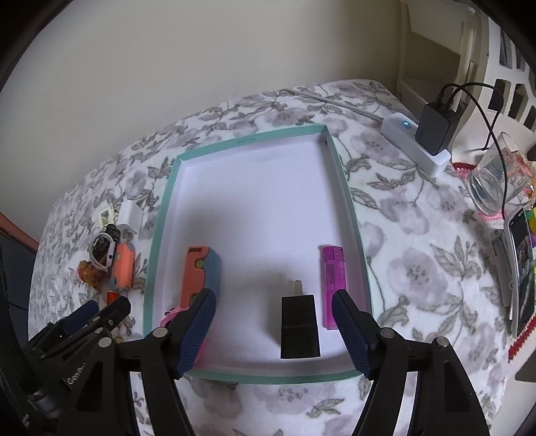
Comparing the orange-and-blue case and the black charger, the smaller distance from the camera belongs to the black charger.
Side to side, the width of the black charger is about 0.026 m.
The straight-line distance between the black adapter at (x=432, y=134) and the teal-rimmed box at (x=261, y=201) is 0.243 m.
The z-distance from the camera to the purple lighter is 0.183 m.
